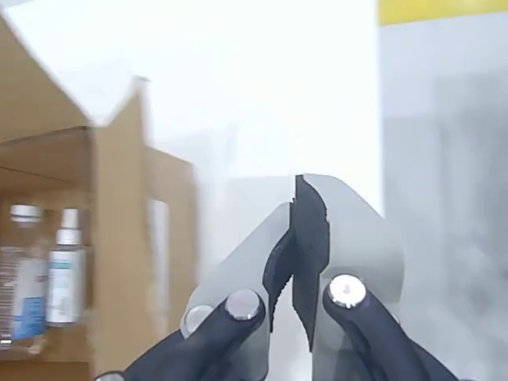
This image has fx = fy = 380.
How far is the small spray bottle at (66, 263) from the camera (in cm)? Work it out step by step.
Physical size ~ 13.7 cm
Edge pixels: (64, 325), (69, 208)
Apparent size = sqrt((69 - 64)**2 + (325 - 208)**2) = 117 px
Distance from the camera = focal length * physical size / apparent size = 380 * 13.7 / 117 = 44.5 cm
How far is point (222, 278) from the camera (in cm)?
9.6
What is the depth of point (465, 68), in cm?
97.6
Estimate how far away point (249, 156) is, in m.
0.428
